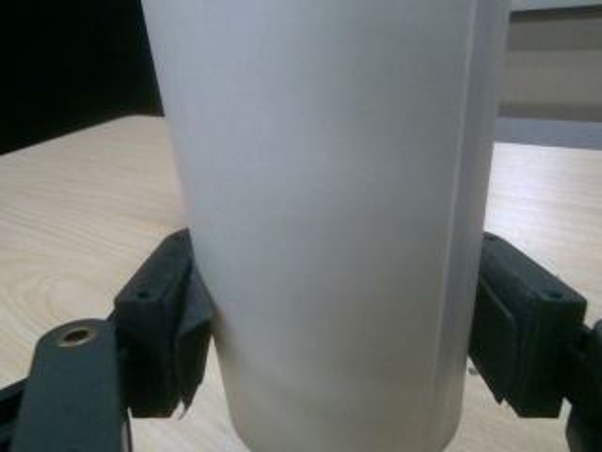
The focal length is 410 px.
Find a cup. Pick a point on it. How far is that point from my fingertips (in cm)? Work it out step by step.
Where the fingertips would meet: at (325, 250), depth ≈ 11.2 cm
Cup: at (332, 215), depth ≈ 5.3 cm
Forward = object depth − fingertip depth = 5.3 − 11.2 = -5.9 cm
Right of the fingertips ≈ -0.4 cm
Down from the fingertips ≈ -0.8 cm
Total distance = √(forward² + right² + down²) = √((-5.9)² + (-0.4)² + (-0.8)²) = 6.0 cm
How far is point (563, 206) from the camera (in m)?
0.269
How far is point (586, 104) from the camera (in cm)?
130.7
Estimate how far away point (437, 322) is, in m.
0.063
